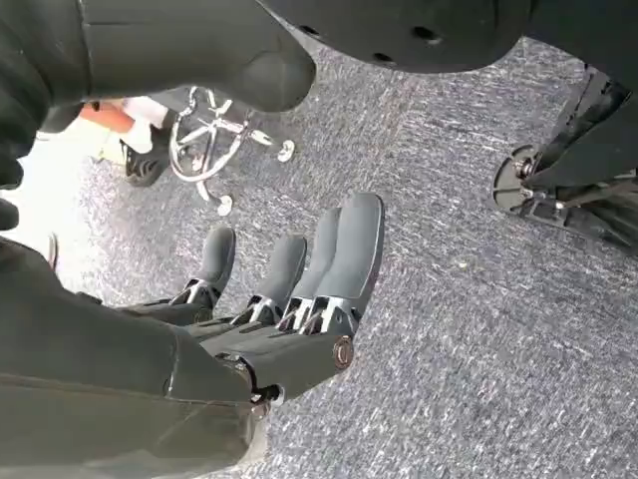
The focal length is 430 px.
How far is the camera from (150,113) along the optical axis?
1232 millimetres

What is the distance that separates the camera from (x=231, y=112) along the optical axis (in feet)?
3.733

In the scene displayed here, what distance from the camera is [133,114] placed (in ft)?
3.955

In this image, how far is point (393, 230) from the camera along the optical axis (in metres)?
0.751

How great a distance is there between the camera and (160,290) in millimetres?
1173

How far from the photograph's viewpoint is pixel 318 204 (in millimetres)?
878

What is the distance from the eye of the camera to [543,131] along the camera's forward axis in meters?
0.633

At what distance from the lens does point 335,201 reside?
852 millimetres

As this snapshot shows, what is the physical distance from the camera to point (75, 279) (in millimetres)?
1511
